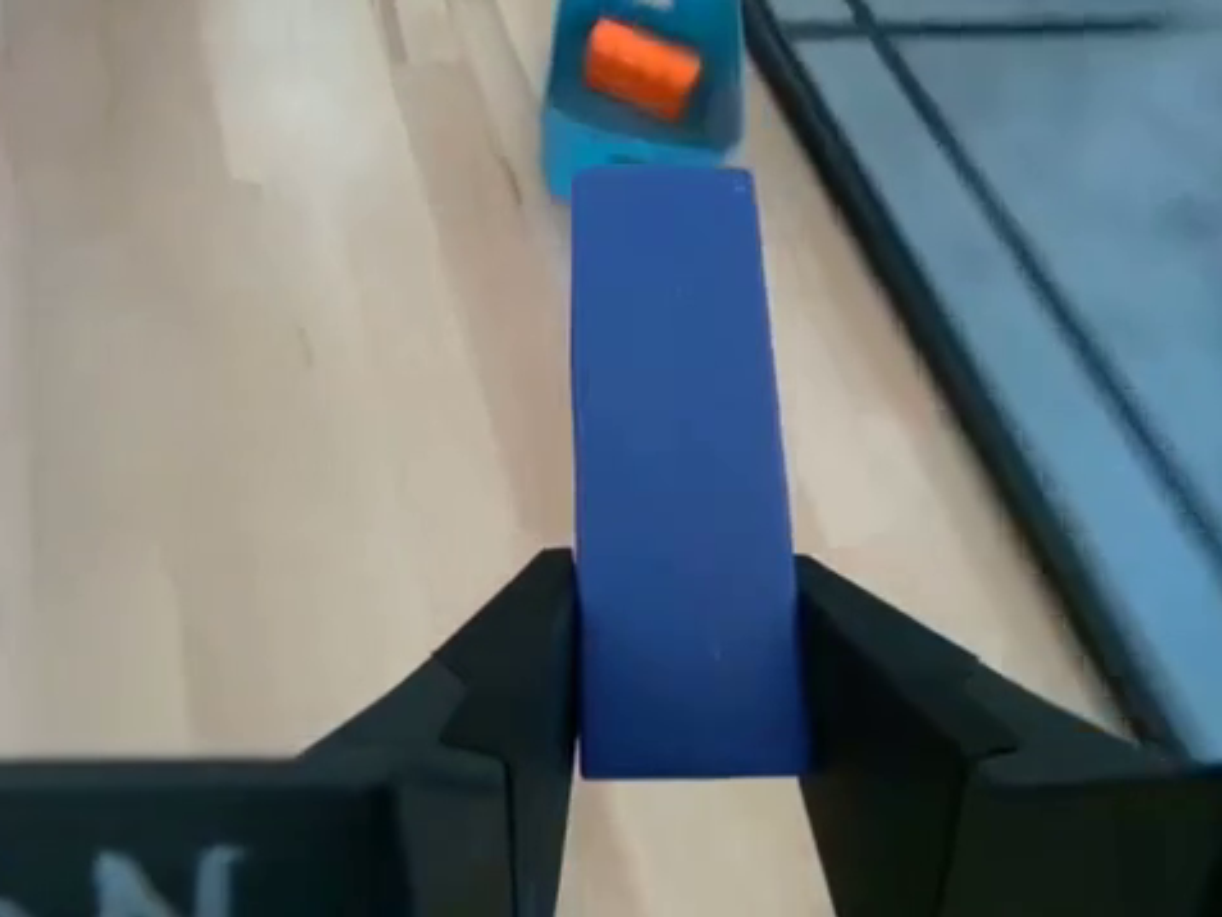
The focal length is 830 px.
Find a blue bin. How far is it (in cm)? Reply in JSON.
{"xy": [582, 126], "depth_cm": 39.7}
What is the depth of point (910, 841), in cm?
6.4
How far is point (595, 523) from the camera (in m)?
0.098
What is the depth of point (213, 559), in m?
0.311
